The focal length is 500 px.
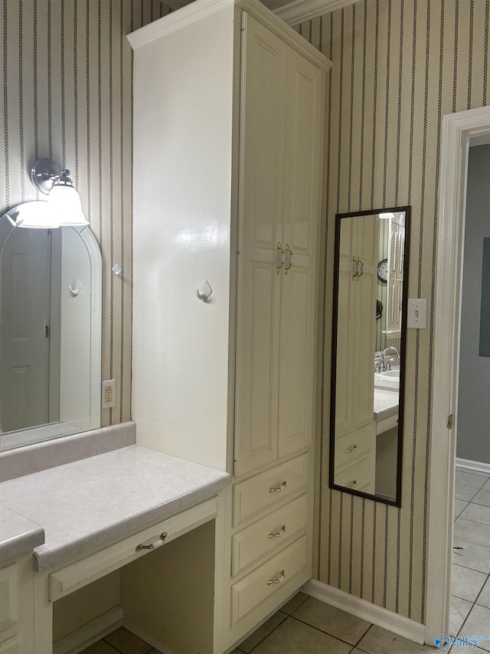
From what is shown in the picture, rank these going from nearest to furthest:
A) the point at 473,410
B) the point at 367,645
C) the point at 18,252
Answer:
the point at 18,252, the point at 367,645, the point at 473,410

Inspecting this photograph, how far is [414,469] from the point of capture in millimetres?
2088

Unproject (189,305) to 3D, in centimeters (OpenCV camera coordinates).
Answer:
(-21, -8, 193)

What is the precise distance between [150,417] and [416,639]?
145cm

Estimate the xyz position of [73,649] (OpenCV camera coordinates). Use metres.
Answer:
(-0.69, 1.30, 2.01)

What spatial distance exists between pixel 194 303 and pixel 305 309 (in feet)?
1.77

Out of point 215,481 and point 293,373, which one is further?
point 293,373

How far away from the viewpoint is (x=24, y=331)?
1.77 meters

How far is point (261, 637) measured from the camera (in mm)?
2094

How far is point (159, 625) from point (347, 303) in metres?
1.56

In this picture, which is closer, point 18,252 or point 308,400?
point 18,252

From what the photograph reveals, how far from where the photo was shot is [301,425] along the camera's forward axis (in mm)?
2225

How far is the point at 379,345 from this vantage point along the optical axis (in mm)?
2148

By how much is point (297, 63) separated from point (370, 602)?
7.70 ft

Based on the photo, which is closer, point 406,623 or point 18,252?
point 18,252

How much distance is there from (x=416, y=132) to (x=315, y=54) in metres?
0.55

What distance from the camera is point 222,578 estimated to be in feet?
6.06

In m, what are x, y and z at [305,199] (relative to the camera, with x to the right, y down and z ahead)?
(0.26, -0.55, 2.16)

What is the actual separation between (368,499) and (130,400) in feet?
3.74

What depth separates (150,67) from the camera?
2031mm

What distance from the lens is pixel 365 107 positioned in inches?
85.4

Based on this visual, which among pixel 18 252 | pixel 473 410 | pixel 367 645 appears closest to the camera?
pixel 18 252

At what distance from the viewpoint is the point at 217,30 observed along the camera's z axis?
1.79 meters
